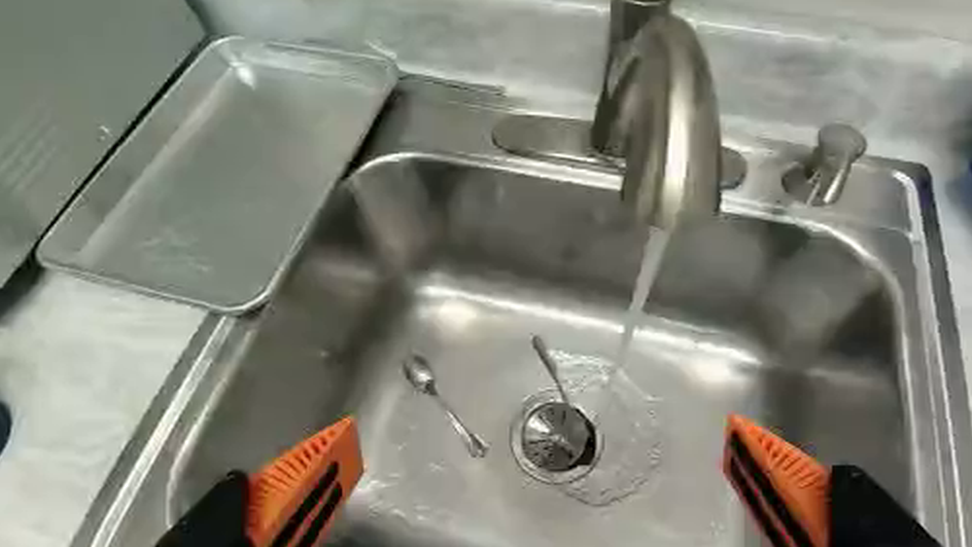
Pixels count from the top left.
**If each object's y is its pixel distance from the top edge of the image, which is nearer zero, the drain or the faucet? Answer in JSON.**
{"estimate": "the faucet"}

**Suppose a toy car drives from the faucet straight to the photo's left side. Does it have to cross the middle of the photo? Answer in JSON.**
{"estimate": "yes"}

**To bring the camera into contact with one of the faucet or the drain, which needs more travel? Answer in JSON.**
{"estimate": "the drain"}

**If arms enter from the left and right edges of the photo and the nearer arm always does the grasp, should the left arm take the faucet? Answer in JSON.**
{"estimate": "no"}

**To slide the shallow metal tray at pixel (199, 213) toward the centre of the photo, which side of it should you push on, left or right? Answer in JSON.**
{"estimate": "left"}

